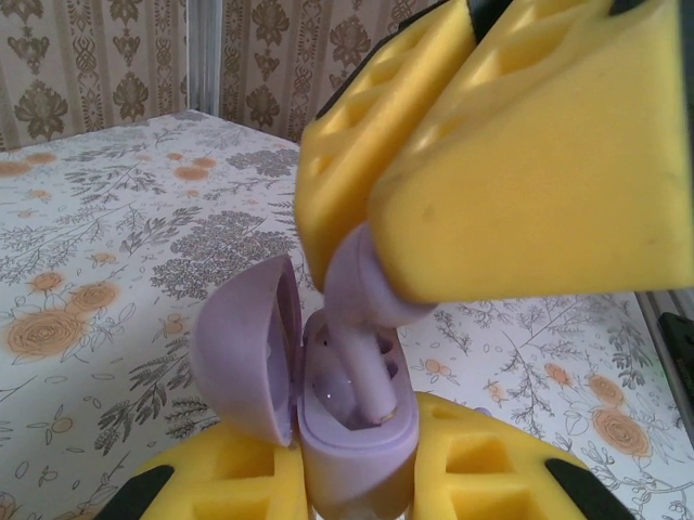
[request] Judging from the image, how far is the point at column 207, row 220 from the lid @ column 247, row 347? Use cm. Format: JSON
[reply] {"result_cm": 39.3}
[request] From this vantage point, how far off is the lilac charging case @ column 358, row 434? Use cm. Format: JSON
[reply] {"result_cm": 6.4}
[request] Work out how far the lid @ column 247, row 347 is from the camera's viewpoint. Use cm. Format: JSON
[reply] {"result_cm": 6.2}
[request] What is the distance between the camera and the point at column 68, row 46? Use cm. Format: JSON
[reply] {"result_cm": 53.0}
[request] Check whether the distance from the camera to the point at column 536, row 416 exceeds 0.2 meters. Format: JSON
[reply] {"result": true}
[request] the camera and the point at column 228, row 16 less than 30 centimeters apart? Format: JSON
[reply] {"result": false}
